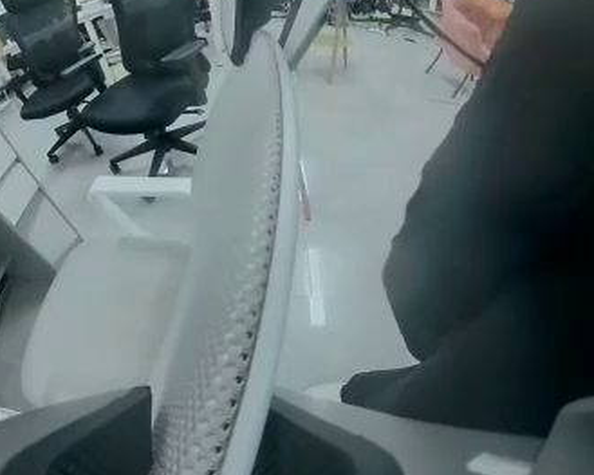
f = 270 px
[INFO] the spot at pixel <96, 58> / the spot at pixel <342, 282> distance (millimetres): 1535
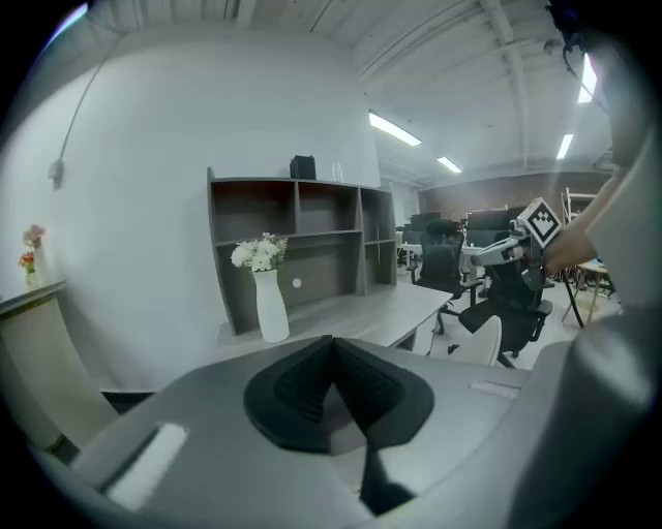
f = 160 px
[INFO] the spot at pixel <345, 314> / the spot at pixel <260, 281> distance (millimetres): 372
